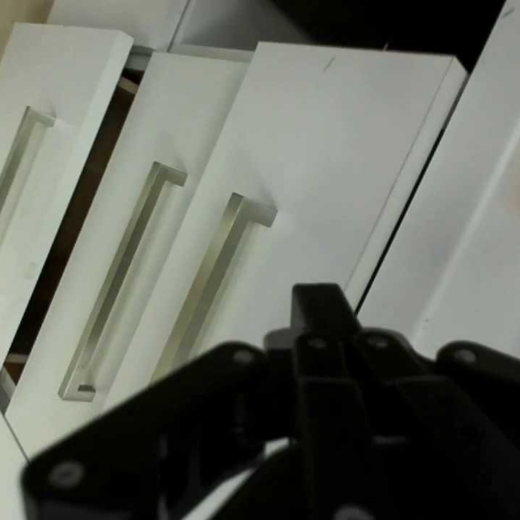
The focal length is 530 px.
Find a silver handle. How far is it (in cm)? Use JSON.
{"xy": [78, 387], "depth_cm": 57.0}
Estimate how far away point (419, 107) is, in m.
0.31
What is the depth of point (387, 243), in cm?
32.0
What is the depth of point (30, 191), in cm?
64.2
